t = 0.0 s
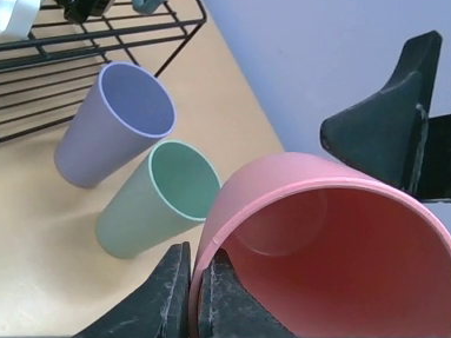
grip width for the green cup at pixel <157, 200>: 7.4cm
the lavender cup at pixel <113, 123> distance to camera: 41.4cm
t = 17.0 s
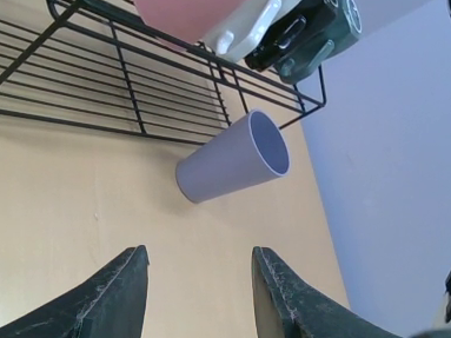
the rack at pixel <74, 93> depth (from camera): 49.3cm
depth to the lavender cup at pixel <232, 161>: 53.5cm
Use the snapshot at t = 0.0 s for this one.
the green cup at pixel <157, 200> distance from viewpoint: 40.6cm
